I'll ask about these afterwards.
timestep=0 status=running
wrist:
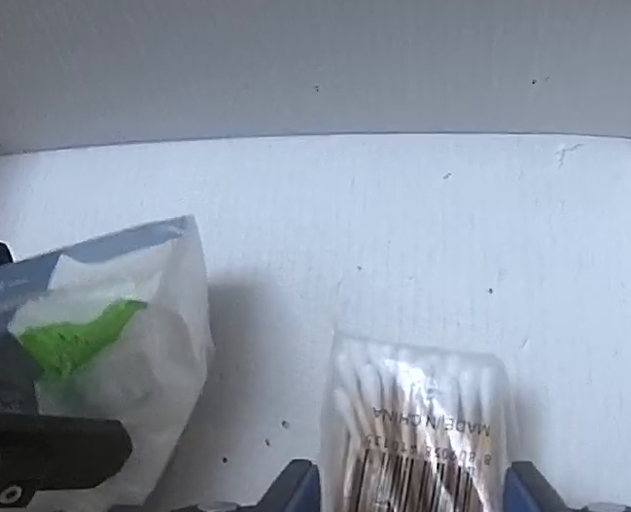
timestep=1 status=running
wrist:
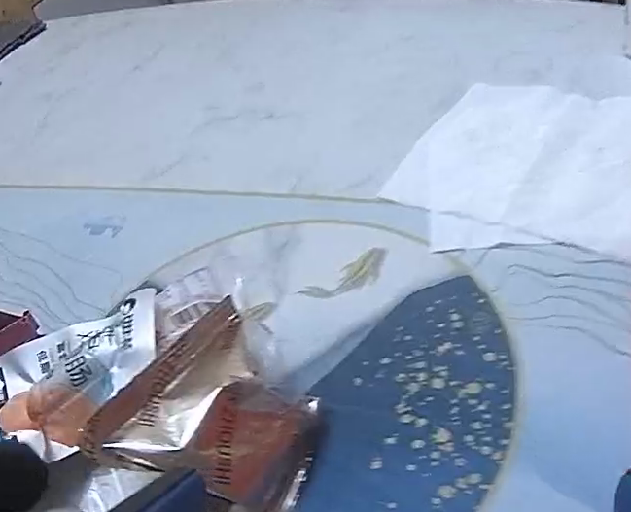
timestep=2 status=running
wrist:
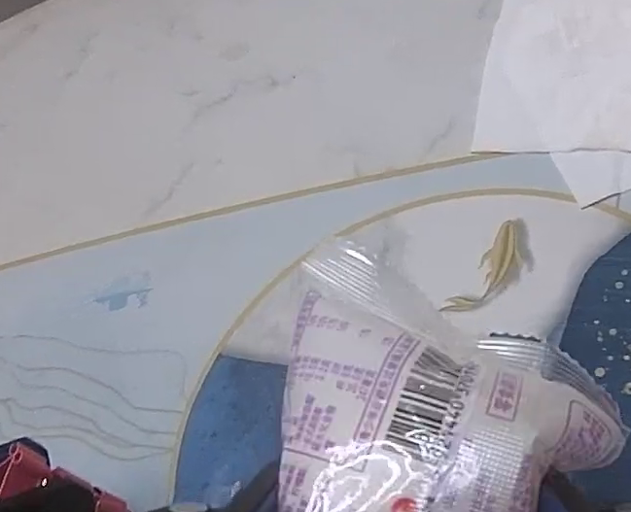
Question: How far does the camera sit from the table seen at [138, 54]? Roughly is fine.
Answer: Roughly 500 mm.

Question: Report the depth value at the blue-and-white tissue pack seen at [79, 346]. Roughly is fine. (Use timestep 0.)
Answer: Roughly 154 mm.

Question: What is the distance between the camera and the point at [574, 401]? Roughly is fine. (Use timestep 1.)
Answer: Roughly 309 mm.

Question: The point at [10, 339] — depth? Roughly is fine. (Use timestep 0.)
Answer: Roughly 153 mm.

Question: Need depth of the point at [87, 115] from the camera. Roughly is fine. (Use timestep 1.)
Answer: Roughly 619 mm.

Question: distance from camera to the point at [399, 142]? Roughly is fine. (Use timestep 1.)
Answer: Roughly 483 mm.

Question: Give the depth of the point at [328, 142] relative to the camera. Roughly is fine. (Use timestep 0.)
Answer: Roughly 251 mm.

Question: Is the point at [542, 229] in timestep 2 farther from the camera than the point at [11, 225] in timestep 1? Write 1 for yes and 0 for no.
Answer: 0

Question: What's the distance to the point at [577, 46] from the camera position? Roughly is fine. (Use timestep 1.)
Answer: Roughly 536 mm.

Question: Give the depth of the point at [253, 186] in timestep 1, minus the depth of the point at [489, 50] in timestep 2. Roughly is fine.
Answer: 113 mm.

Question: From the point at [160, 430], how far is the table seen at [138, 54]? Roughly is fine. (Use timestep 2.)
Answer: Roughly 295 mm.

